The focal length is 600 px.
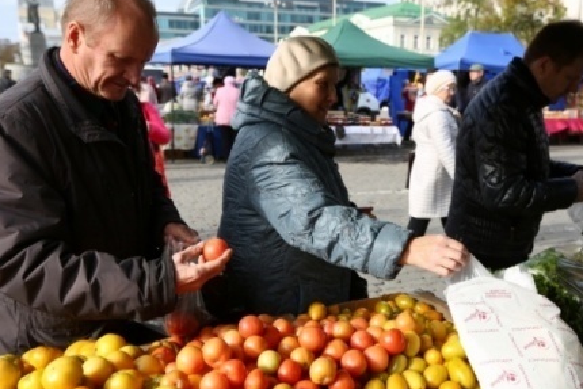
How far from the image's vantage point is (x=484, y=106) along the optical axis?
2.78m

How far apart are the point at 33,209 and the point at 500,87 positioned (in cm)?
208

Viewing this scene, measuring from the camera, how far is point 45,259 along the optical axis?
1645 mm

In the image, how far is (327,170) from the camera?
208cm

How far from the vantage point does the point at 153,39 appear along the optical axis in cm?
189

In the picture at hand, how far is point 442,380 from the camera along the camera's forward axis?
5.57 ft

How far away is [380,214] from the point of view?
7909 millimetres

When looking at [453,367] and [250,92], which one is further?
[250,92]

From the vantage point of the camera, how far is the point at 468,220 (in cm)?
301

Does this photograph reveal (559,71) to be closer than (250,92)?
No

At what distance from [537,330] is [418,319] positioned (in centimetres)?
42

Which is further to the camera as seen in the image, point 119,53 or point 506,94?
point 506,94

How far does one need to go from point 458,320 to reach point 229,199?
938 millimetres

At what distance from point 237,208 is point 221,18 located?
12445 millimetres

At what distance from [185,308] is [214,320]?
22 centimetres

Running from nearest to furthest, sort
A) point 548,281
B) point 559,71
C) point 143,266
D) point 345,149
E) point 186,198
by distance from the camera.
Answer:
point 143,266
point 548,281
point 559,71
point 186,198
point 345,149

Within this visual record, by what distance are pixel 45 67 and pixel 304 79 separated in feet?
2.67

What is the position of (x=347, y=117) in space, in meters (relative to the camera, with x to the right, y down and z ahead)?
(1.45, -1.98, 15.38)

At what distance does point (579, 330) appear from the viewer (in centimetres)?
207

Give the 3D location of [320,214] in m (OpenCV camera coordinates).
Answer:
(0.09, 0.06, 1.79)

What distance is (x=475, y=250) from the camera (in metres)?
2.98

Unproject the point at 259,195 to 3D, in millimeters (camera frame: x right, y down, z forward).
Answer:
(-103, 5, 1960)

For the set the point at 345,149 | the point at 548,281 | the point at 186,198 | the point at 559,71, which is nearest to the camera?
the point at 548,281
